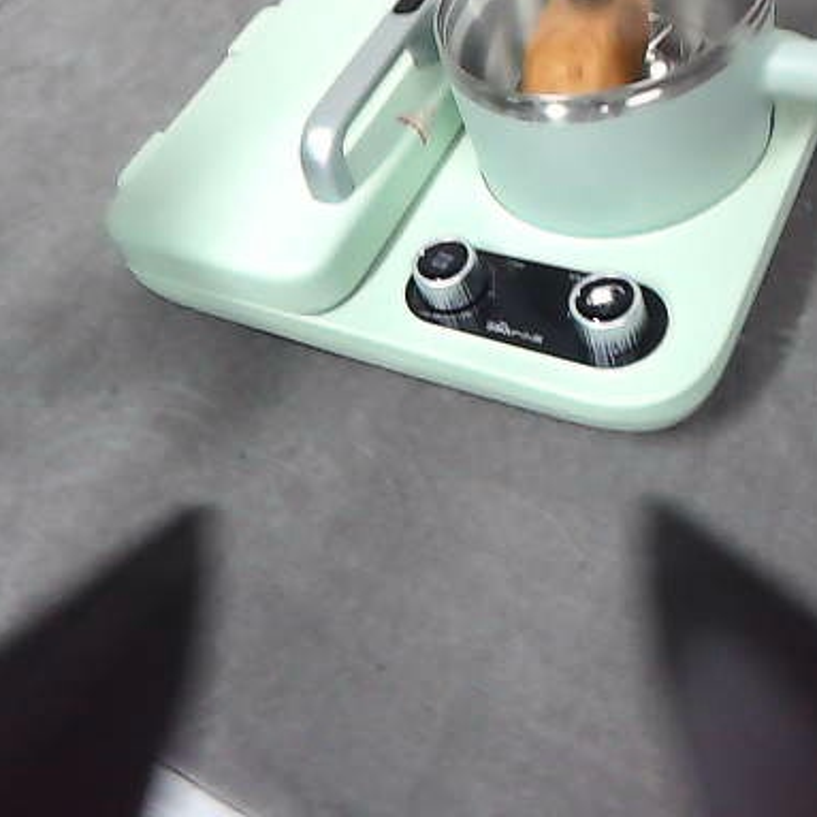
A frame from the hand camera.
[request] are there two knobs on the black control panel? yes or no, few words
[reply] Yes, two knobs.
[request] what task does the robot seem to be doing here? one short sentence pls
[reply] It seems to be putting an orange-brown item into a pot, or taking it out.
[request] what's the in-plane offset to the potato located at (x=585, y=37) from the tool tip's line
[m]
[reply] right: 0.078; up: 0.024
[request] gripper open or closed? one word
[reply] Open
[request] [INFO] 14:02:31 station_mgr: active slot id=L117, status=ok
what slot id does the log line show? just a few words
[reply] Slot L117
